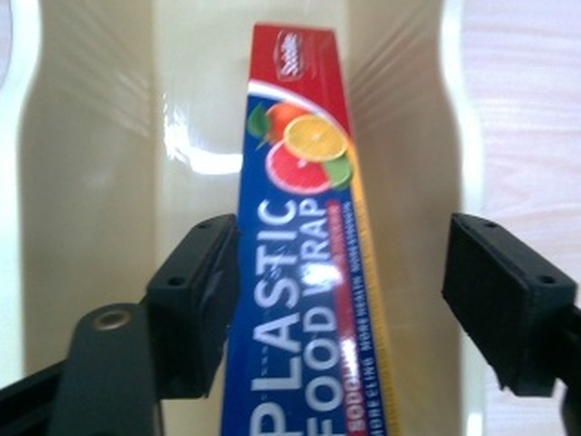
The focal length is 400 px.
The estimated depth of the cream plastic bin at pixel (86, 182) from the camera is 18 cm.
Relative to the camera, the spot at (291, 71) sits at a depth of 21 cm.
The spot at (313, 206) lies at roughly 16 cm from the camera.
The extra depth of the spot at (289, 193) over the spot at (2, 402) is 10 cm.
The vector from the cream plastic bin at pixel (86, 182) to the spot at (462, 278) has a length of 16 cm.
Of the spot at (345, 146) and the spot at (316, 409), the camera is farther from the spot at (345, 146).
The camera sees the spot at (462, 278) at a depth of 10 cm.
A string stretched from the spot at (291, 71) to the spot at (345, 146) would measure 6 cm.
